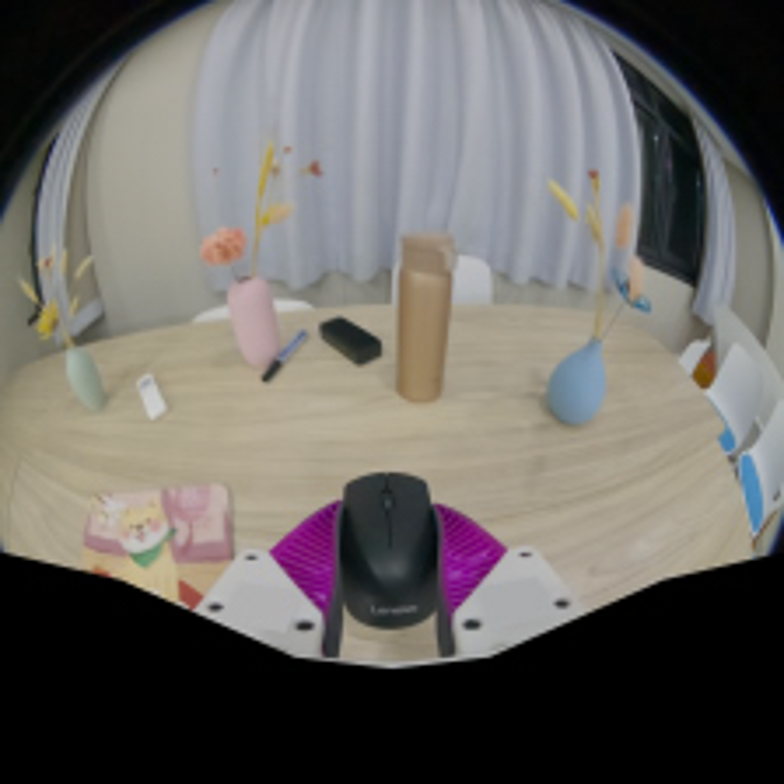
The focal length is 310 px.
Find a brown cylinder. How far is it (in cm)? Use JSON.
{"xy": [428, 260], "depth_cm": 29.7}
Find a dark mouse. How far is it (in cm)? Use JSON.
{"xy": [386, 533], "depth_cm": 11.5}
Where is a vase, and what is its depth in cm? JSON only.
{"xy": [579, 386], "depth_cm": 33.5}
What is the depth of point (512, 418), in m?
0.397
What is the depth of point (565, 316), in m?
0.667
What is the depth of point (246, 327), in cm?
41.5
